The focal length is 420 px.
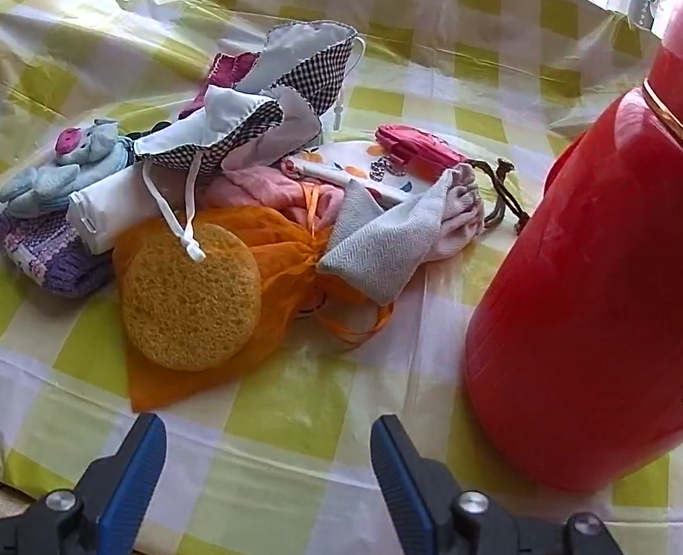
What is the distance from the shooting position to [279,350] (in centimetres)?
21.9

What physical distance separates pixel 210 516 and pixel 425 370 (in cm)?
13.4

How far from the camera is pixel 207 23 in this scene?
0.416 meters

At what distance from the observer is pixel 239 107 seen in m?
0.207

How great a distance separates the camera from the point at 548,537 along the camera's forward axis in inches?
2.69

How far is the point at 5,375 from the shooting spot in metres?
0.186

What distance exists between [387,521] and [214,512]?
81 mm

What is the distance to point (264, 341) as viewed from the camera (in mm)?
204

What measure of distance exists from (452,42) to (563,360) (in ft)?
1.484

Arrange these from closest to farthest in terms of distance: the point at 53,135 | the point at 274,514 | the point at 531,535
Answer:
the point at 531,535, the point at 274,514, the point at 53,135

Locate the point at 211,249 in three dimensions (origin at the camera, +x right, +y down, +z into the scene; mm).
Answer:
(-66, -15, 206)

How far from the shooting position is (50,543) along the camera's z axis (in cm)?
4.9

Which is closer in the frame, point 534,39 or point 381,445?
point 381,445

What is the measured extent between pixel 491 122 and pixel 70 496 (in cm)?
46.9

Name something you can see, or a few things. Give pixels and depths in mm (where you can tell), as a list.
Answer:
- checked fabric pouch (263,115): 218 mm
- grey-white cloth (390,243): 202 mm
- tall red flask (653,243)
- round yellow sponge (190,307): 201 mm

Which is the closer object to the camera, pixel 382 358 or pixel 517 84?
pixel 382 358

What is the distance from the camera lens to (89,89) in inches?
13.09

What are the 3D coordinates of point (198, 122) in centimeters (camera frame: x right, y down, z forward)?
(-8.1, -9.4, 22.4)
